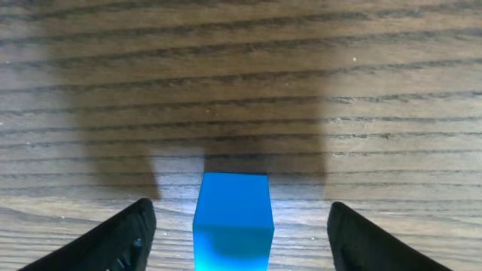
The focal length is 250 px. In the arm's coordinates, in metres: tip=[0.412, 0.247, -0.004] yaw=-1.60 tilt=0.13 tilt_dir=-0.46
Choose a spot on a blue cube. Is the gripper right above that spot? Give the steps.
Blue cube: at (234, 217)
Spot straight below the gripper: (242, 211)
Error right in the image ~ -0.002 m
Error up in the image ~ 0.011 m (as if seen from straight overhead; perspective puts the point's pixel below the landing spot)
Image right, in the arm's axes = (cos(yaw), sin(yaw)) = (cos(-1.60), sin(-1.60)) = (-0.029, -1.000)
Image up, in the arm's axes = (-sin(yaw), cos(yaw)) = (1.000, -0.029)
Move = error right * image right + error up * image up = -0.002 * (-0.029, -1.000) + 0.011 * (1.000, -0.029) = (0.011, 0.002) m
Goal = tip + move = (0.412, 0.247) + (0.011, 0.002) = (0.423, 0.249) m
Distance to move = sqrt(0.011**2 + 0.002**2) = 0.011 m
Lined up (within 0.02 m)? 0.011 < 0.02, so yes
